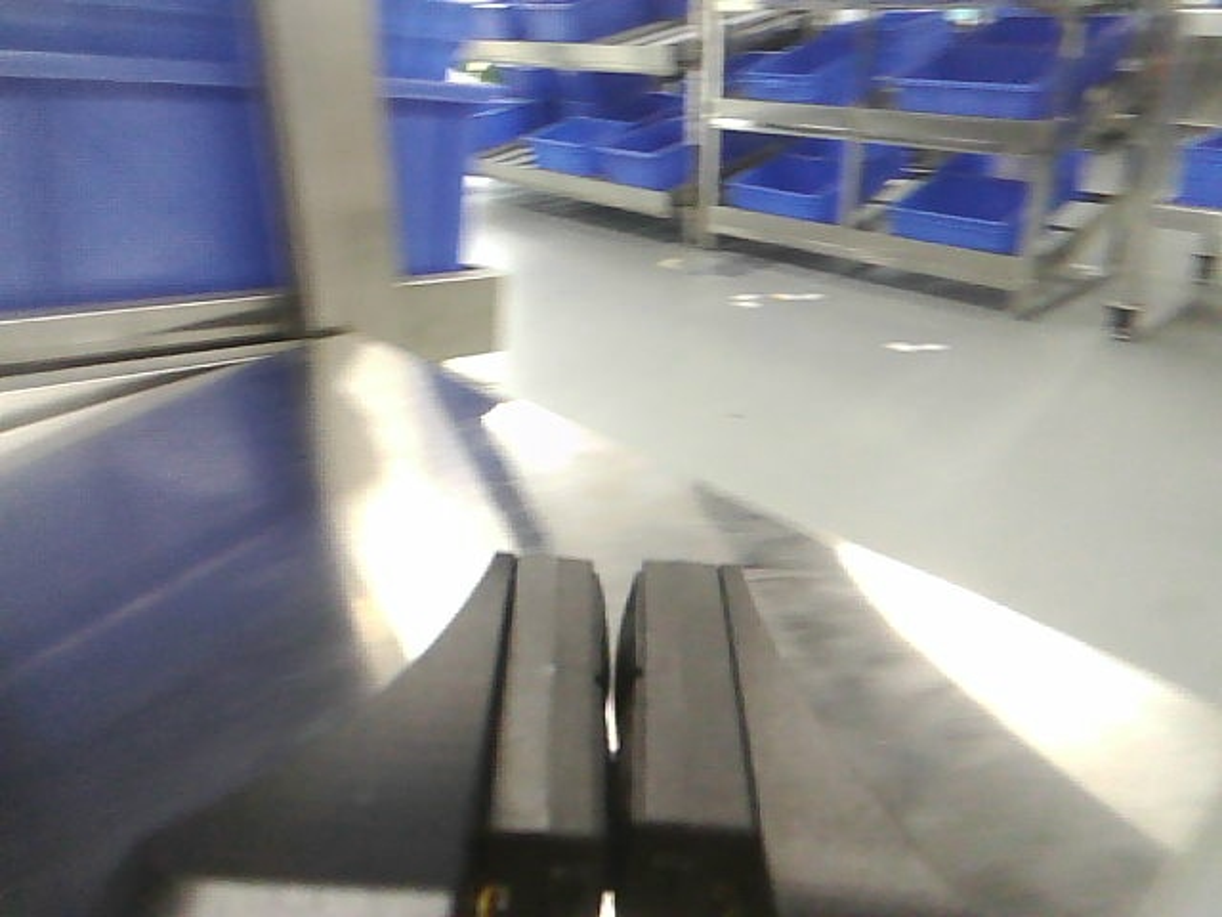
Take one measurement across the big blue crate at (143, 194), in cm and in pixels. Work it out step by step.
True span ≈ 15.1 cm
Opposite edges: (143, 60), (143, 298)
Span in pixels = 298 − 60 = 238 px
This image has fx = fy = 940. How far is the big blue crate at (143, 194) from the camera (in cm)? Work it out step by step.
Depth = focal length × true span / span in pixels = 940 × 15.1 / 238 = 59.6 cm
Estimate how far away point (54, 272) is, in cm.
61.0
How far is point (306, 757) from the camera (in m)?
0.076
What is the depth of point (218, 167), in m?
0.628
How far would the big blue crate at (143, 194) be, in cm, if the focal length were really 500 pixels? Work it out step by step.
Depth = focal length × true span / span in pixels = 500 × 15.1 / 238 = 31.7 cm
